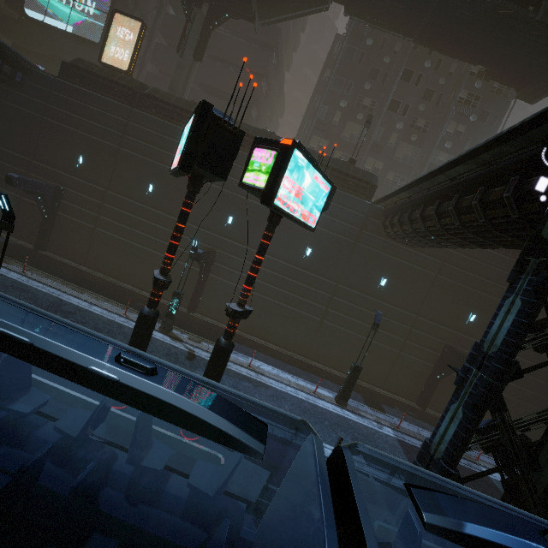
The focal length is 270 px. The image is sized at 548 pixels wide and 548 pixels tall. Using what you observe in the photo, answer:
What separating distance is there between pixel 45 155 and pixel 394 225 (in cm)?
2483

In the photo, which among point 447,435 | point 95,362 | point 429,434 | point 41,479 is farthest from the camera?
point 429,434

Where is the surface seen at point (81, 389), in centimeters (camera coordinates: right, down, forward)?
(-659, 395, 940)

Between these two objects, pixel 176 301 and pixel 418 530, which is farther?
pixel 176 301

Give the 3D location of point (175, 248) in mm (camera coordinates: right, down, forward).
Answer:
(-2786, -718, 7785)

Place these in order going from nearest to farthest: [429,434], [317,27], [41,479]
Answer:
[41,479]
[429,434]
[317,27]

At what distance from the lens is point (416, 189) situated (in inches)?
540

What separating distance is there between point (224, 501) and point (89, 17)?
43086 mm

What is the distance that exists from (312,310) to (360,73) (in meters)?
24.2

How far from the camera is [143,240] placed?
20.0 metres

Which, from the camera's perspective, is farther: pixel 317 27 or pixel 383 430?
pixel 317 27

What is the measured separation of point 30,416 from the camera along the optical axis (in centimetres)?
427

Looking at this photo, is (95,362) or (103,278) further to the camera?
(103,278)

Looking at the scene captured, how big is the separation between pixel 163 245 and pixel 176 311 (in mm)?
6565

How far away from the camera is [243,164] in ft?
62.3

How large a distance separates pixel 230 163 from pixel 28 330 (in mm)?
5082

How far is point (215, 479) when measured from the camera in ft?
13.4

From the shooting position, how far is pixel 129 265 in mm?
20438

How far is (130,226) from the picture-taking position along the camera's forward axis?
2000cm

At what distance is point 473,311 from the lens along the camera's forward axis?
1917cm

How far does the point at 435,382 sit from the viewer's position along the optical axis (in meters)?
19.0

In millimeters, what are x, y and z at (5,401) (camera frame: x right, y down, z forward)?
(-3926, 1860, 4008)

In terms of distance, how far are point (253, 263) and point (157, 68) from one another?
111ft
